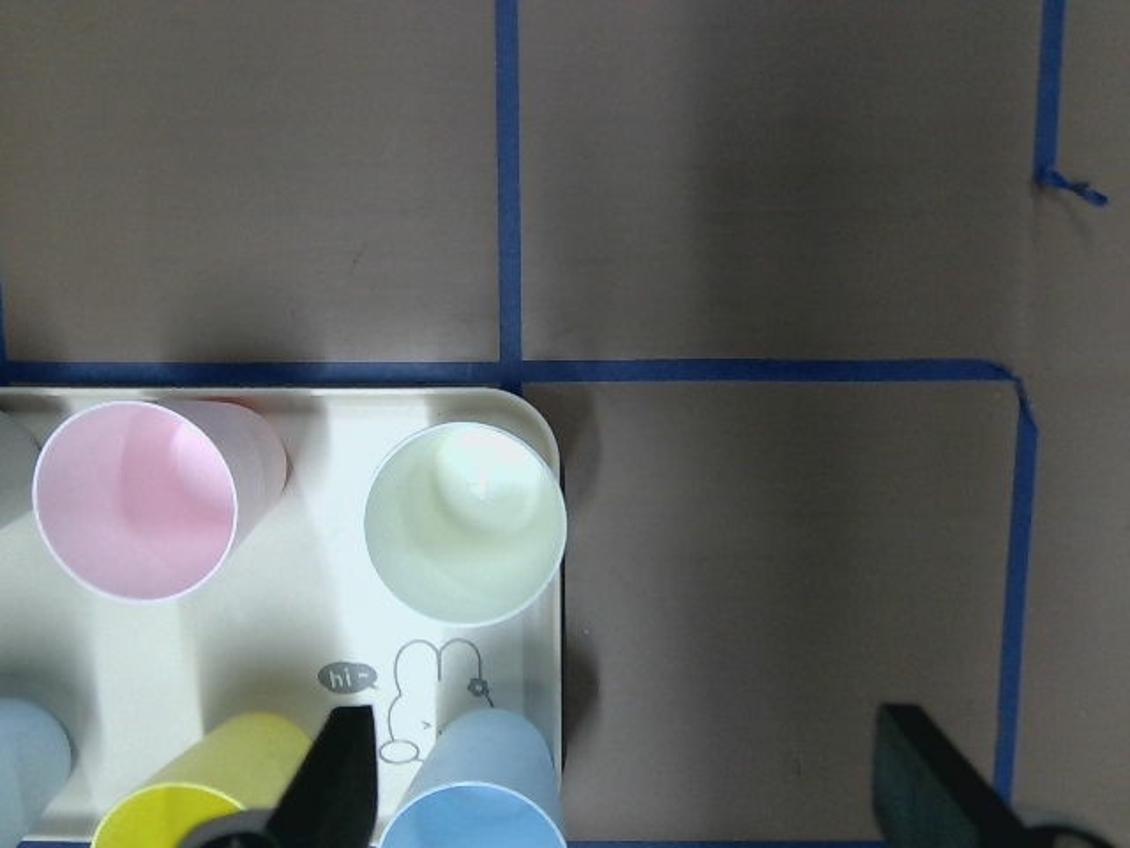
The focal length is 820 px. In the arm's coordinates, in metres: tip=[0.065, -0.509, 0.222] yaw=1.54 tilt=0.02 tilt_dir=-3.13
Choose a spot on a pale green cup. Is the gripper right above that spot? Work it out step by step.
Pale green cup: at (465, 523)
Where the gripper would land: (600, 505)
Offset right in the image ≈ -0.064 m
Offset up in the image ≈ -0.006 m
Image right, in the arm's axes = (cos(yaw), sin(yaw)) = (cos(1.54), sin(1.54)) = (0.031, 1.000)
Image up, in the arm's axes = (-sin(yaw), cos(yaw)) = (-1.000, 0.031)
Move = offset right × image right + offset up × image up = -0.064 × (0.031, 1.000) + (-0.006) × (-1.000, 0.031) = (0.004, -0.064) m
Goal = tip + move = (0.065, -0.509) + (0.004, -0.064) = (0.069, -0.573) m
Distance to move = √(0.004² + (-0.064)²) = 0.064 m
Lined up (within 0.02 m)? 0.064 ≥ 0.02, so no
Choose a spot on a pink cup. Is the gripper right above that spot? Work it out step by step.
Pink cup: at (136, 502)
Where the gripper would land: (600, 505)
Offset right in the image ≈ -0.200 m
Offset up in the image ≈ 0.014 m
Image right, in the arm's axes = (cos(yaw), sin(yaw)) = (cos(1.54), sin(1.54)) = (0.031, 1.000)
Image up, in the arm's axes = (-sin(yaw), cos(yaw)) = (-1.000, 0.031)
Move = offset right × image right + offset up × image up = -0.200 × (0.031, 1.000) + 0.014 × (-1.000, 0.031) = (-0.020, -0.200) m
Goal = tip + move = (0.065, -0.509) + (-0.020, -0.200) = (0.045, -0.709) m
Distance to move = √((-0.020)² + (-0.200)²) = 0.201 m
Lined up (within 0.02 m)? 0.201 ≥ 0.02, so no
